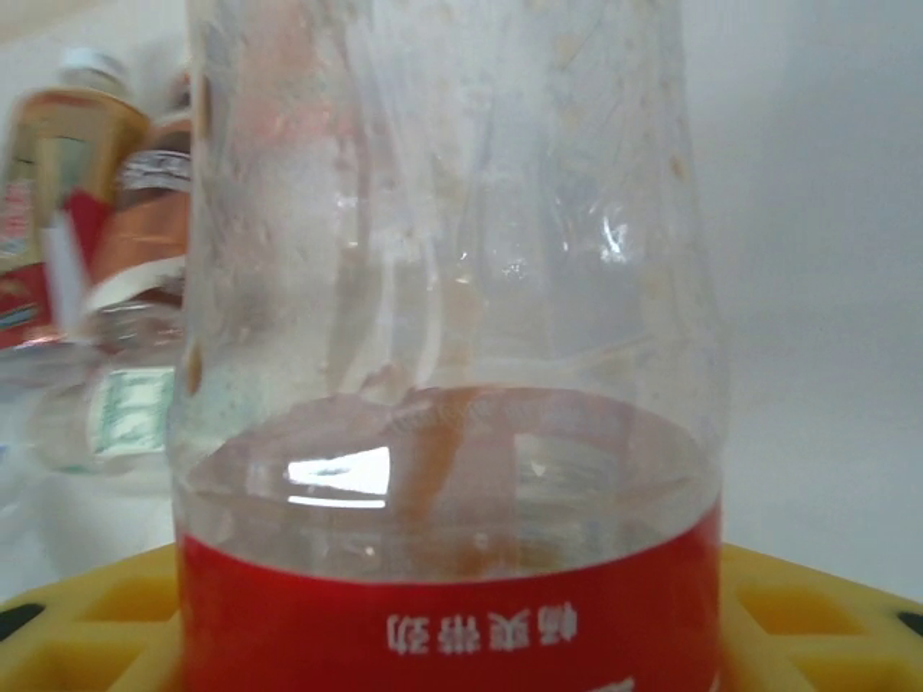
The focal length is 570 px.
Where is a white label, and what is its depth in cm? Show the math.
Location: (133, 397)
Edge pixels: (131, 369), (131, 454)
Span in the image = 454 - 369 = 85 px
Physical span ≈ 3.1 cm
Distance = focal length × physical span / span in the image = 570 × 3.1 / 85 = 20.8 cm
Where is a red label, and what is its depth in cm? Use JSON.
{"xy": [463, 640], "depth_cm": 4.6}
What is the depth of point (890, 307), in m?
0.176
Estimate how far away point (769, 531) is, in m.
0.172
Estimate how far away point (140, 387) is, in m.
0.202
